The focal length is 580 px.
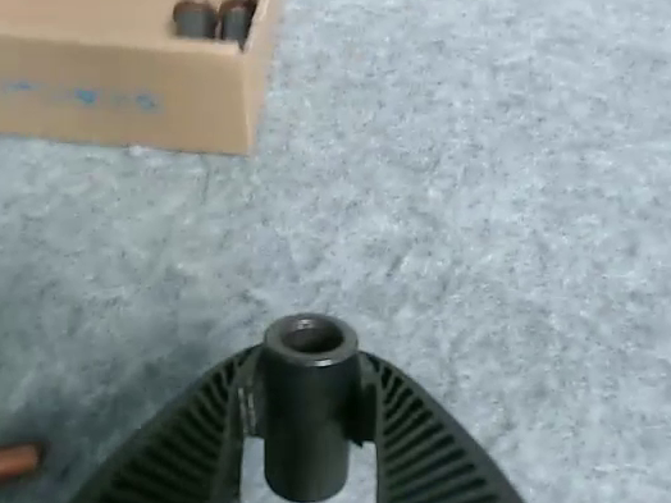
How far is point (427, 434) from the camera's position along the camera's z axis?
9.9cm

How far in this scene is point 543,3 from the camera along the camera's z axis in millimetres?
310

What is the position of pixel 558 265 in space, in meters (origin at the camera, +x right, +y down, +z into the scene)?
(0.084, 0.005, 0.216)

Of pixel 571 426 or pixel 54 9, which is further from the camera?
pixel 54 9

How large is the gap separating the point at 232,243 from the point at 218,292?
2.1 centimetres

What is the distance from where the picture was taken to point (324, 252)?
0.703ft

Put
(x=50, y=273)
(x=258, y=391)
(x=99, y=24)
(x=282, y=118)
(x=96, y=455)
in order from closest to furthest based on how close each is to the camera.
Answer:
(x=258, y=391), (x=96, y=455), (x=50, y=273), (x=282, y=118), (x=99, y=24)

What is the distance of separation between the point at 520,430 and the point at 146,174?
0.17 metres

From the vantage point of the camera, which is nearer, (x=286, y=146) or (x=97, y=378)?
(x=97, y=378)

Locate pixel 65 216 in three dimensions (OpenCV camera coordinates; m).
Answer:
(-0.101, -0.013, 0.218)

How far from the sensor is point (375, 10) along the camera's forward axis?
0.30 metres

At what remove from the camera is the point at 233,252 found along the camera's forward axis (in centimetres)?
21.2

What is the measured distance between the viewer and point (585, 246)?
221 millimetres

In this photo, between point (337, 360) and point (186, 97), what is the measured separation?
0.14 meters

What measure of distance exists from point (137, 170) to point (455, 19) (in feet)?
0.58

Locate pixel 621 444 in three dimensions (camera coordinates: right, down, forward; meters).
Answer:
(0.089, 0.060, 0.179)

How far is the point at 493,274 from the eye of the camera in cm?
21.2

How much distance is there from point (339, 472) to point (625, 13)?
29.7 centimetres

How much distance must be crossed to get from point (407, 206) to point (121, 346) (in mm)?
117

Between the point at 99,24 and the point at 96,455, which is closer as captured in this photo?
the point at 96,455

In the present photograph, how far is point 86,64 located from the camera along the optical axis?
206 mm

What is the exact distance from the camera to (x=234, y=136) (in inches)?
9.07

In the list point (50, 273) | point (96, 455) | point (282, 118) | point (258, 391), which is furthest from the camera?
point (282, 118)
